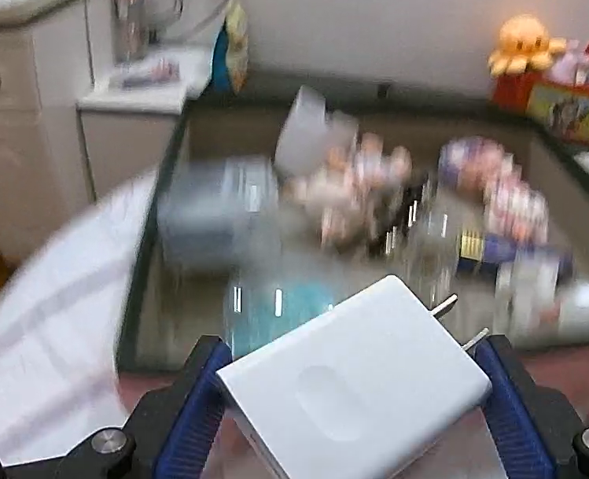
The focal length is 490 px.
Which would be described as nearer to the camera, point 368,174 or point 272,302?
point 272,302

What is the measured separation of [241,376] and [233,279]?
0.443 feet

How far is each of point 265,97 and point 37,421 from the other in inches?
10.25

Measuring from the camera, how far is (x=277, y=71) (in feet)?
4.431

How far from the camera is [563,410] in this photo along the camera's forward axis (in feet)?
0.264

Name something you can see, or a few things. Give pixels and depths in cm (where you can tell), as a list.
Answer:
- glass bowl (282, 300)
- white charger block (353, 394): 9.7 cm

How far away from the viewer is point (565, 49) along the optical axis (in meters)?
1.056

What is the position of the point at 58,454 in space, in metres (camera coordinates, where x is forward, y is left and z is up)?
(0.182, 0.106, -0.095)

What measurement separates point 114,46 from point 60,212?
0.483 m

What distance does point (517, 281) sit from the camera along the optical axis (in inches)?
8.66

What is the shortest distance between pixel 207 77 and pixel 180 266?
105.2 cm

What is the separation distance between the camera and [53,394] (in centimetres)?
20.5

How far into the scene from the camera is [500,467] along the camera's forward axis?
0.189 meters

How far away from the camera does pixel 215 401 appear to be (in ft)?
0.349

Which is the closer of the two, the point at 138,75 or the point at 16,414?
the point at 16,414

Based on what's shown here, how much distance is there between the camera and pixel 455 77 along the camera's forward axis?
131.3cm

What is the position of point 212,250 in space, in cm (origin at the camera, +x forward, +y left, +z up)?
(23.4, 4.0, -0.5)

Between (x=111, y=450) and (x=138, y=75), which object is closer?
(x=111, y=450)
